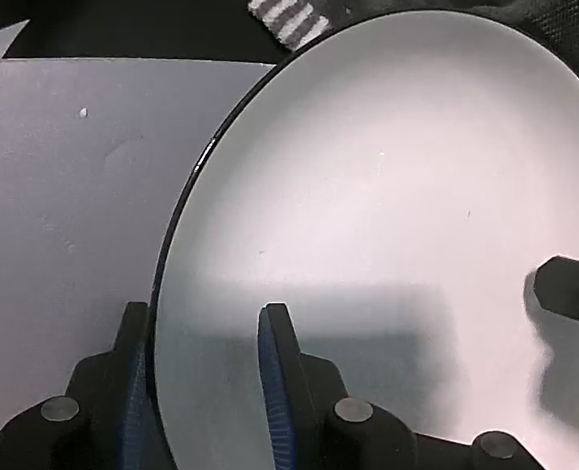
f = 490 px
Under 310 mm from the camera, the smooth round white plate near (396, 242)?
1: No
2: Yes
2
How far does the camera sit from the point at (378, 379)?
1: 81 mm
2: 257 mm
3: 45 mm
4: 144 mm
4
Give me the range from the camera to the point at (100, 461).
1: 69 mm
2: 101 mm
1
I'd like to know the distance between the smooth round white plate near (396, 242) and the point at (430, 123).
1: 78 mm
2: 9 mm
3: 18 mm
4: 37 mm
4
What's the distance to the point at (577, 323) from the camera position?
1: 104 mm
2: 67 mm
3: 160 mm
4: 247 mm
3
